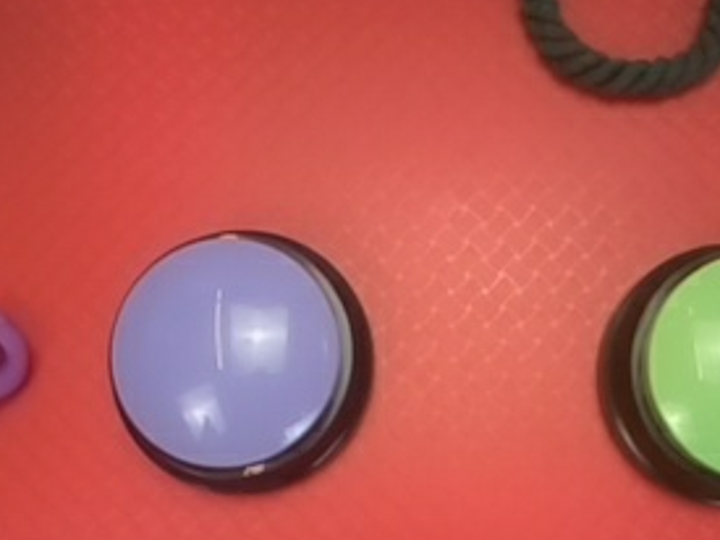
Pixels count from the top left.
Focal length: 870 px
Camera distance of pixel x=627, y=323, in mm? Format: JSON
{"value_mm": 264}
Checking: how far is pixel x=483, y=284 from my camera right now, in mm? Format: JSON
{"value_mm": 287}
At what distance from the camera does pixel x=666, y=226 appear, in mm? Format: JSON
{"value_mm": 286}
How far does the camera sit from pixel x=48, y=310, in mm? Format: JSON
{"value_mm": 299}
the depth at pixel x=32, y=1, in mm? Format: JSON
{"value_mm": 329}
